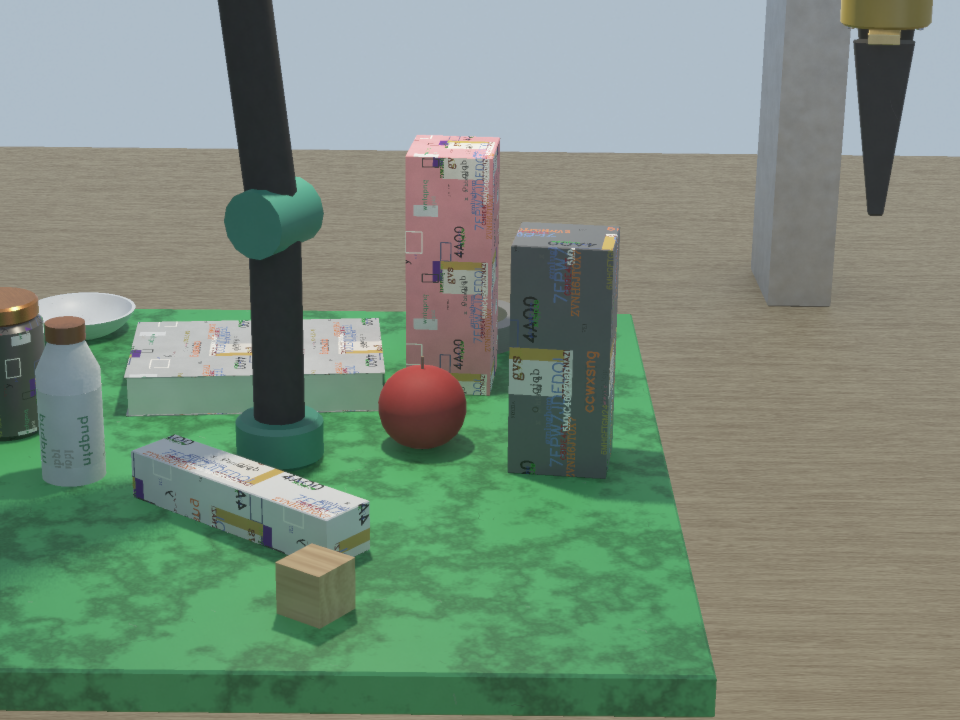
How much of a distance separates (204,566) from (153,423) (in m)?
0.283

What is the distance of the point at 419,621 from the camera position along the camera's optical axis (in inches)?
50.06

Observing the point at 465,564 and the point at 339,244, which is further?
the point at 339,244

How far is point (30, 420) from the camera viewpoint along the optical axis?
156.1 cm

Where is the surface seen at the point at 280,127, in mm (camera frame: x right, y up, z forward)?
(-148, 172, 1439)

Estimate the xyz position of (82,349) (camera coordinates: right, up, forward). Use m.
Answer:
(-0.298, 0.008, 1.457)

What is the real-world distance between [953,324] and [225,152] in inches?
97.71

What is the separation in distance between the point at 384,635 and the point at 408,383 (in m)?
0.317

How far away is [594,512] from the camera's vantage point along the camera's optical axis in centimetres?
144.1

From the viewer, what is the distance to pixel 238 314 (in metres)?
1.878

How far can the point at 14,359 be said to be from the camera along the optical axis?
153.7 cm

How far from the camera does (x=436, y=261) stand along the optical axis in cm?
163.5

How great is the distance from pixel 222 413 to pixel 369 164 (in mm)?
4291

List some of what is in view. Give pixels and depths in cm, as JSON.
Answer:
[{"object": "box", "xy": [562, 349], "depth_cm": 147.0}, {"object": "bowl", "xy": [92, 309], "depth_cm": 185.3}]

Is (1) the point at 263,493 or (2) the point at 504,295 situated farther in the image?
(2) the point at 504,295

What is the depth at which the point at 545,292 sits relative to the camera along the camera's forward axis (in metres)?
1.457

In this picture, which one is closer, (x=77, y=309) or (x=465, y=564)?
(x=465, y=564)

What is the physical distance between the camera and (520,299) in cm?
146.2
